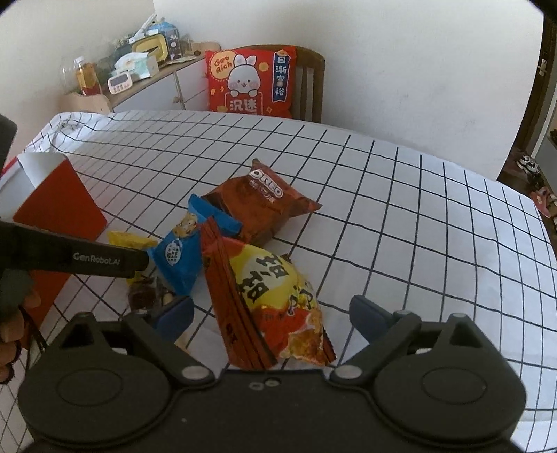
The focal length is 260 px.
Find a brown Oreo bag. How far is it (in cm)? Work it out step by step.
Pixel: (258, 199)
Edge pixels: (243, 176), (281, 226)
Span in the image = √((281 − 243)² + (226 − 176)²) = 63 px
Actual span ≈ 5.8 cm
Depth = focal length × actual span ÷ span in the image = 260 × 5.8 ÷ 63 = 23.9 cm
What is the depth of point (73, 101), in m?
0.557
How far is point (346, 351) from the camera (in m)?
0.180
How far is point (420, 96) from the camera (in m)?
0.737
